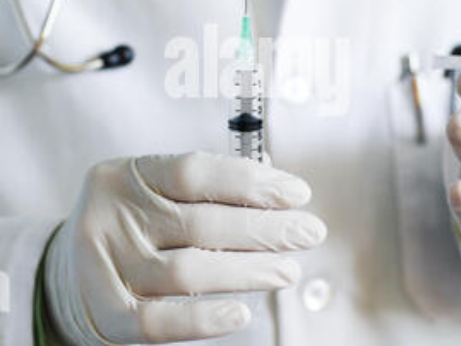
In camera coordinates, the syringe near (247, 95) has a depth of 597 mm.
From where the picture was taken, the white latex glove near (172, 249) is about 607 mm away.
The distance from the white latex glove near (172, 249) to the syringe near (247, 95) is 85 mm.
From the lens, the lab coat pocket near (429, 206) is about 698 mm away.
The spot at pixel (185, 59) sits 686 mm from the camera.
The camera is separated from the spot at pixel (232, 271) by 594 mm.
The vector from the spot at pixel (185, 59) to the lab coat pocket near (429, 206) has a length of 160 mm.
